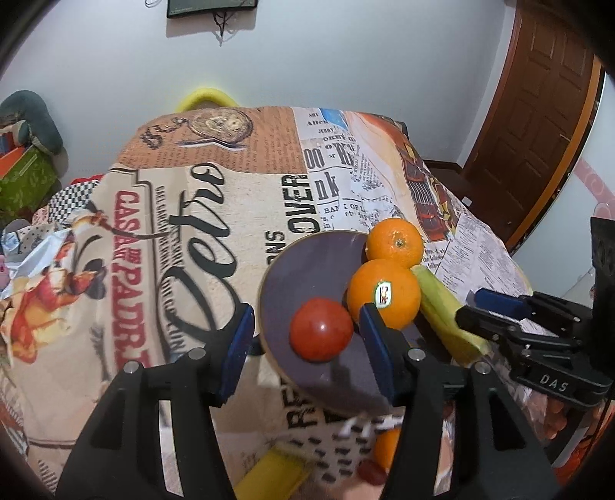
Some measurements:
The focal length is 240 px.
1. Using the wrist camera's axes, express the position of the tomato @ (321,327) relative to the large orange @ (381,282) as left/right, up/down and forward/back distances. In cm, please.
left: 4.6 centimetres, down: 2.8 centimetres, back: 1.8 centimetres
2. Is the width of the tomato @ (321,327) under 7 centimetres? (Y/N)
Y
3. When the dark round plate @ (319,264) is moved over to the tomato @ (321,327), does it end up farther from the camera or closer to it?
closer
